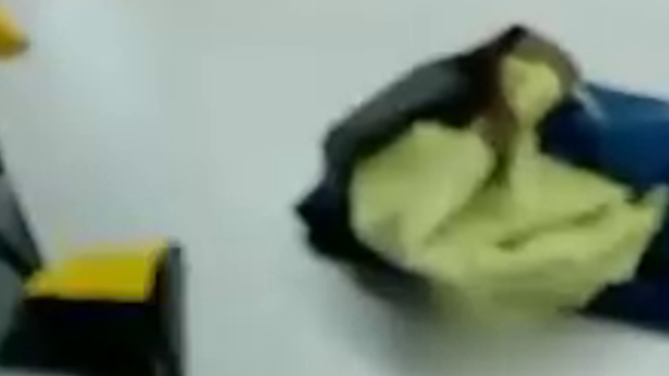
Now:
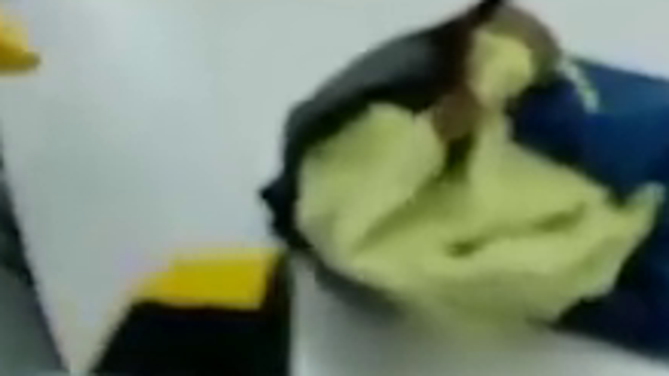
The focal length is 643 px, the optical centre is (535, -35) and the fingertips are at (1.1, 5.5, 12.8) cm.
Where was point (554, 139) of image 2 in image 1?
[576, 149]
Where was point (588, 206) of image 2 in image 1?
[611, 205]
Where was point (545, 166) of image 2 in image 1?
[573, 172]
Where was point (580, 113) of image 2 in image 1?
[595, 128]
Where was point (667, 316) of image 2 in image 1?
out of view
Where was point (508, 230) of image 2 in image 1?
[547, 227]
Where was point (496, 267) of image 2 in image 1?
[540, 258]
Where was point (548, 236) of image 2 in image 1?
[580, 231]
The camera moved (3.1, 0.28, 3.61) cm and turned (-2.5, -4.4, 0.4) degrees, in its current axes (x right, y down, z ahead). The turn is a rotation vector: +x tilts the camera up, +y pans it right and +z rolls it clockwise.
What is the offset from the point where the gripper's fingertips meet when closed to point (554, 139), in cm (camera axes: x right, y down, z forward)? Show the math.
Match in image 1: (576, 149)
Lens distortion: small
With the camera's turn undone = (576, 149) rotated by (2.5, 4.4, -0.4) degrees = (626, 120)
Parallax in x = 626 - 554 = 72 px
Pixels from centre = 626 - 535 = 91 px
Depth = (focal length * move right - pixels from centre * move ahead) / parallax = (643 * 3.1 - 91 * 3.61) / 72 = (1993.3 - 328.51) / 72 = 1664.79 / 72 = 23.1 cm
Right of the camera ~ 0.7 cm
Down from the camera ~ 6.4 cm
Offset = (right, down, depth) - fingertips = (0.7, 6.4, 23.1) - (1.1, 5.5, 12.8) = (-0.4, 0.9, 10.3) cm
Would the fingertips close on that exact spot? no
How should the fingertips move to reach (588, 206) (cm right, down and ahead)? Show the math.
Match in image 1: (611, 205)
Lens distortion: significant, but it mostly cancels in the depth
With the camera's turn undone = (611, 205) rotated by (2.5, 4.4, -0.4) degrees = (662, 176)
Parallax in x = 662 - 588 = 74 px
Pixels from centre = 662 - 535 = 127 px
Depth = (focal length * move right - pixels from centre * move ahead) / parallax = (643 * 3.1 - 127 * 3.61) / 74 = (1993.3 - 458.47) / 74 = 1534.83 / 74 = 20.7 cm
Right of the camera ~ 1.8 cm
Down from the camera ~ 8.2 cm
Offset = (right, down, depth) - fingertips = (1.8, 8.2, 20.7) - (1.1, 5.5, 12.8) = (0.7, 2.7, 7.9) cm
Would the fingertips close on that exact spot? no
